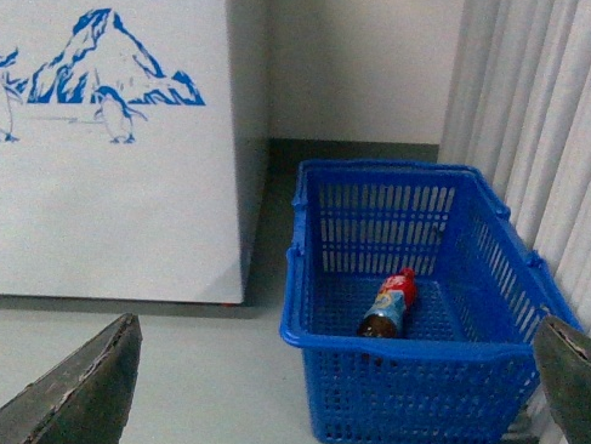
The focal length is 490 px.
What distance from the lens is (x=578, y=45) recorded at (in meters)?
0.527

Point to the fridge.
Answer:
(77, 208)

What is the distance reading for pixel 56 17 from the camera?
0.582 meters

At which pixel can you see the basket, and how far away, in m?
[415, 403], 0.597 m

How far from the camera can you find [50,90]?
62.8cm

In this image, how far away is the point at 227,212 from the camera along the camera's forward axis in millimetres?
730

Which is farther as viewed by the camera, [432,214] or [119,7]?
[432,214]

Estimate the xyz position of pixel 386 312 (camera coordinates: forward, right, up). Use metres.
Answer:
(0.785, 0.148, -0.147)

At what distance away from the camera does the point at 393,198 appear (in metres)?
0.870

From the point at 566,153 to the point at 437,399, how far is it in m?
0.332

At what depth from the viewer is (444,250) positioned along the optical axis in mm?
903

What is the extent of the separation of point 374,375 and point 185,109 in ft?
1.370

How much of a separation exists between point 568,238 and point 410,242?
1.164 feet

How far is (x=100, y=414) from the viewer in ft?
0.272

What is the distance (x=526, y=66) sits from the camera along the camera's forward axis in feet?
2.212

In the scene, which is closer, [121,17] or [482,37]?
[121,17]

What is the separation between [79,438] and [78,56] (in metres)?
0.630

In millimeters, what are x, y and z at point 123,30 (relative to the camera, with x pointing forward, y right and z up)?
(592, -212, 235)
